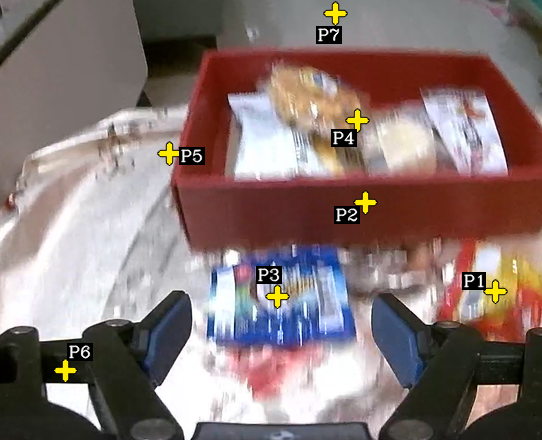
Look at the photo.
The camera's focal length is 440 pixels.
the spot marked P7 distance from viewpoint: 123.5 cm
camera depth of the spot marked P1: 25.7 cm
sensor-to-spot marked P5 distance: 39.5 cm
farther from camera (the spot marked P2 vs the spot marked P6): the spot marked P2
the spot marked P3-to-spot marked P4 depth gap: 6.3 cm
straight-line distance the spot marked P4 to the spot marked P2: 9.1 cm
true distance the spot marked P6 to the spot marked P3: 19.4 cm
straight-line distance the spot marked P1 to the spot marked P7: 119.4 cm
